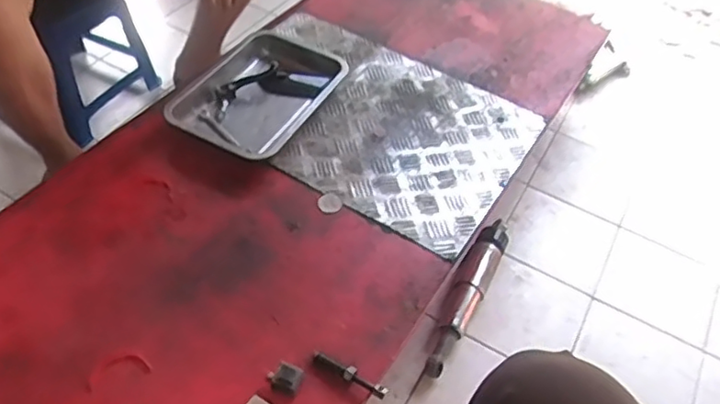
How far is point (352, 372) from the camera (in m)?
0.791
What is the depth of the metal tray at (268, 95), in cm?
113.0
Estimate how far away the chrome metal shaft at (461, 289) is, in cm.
110.2
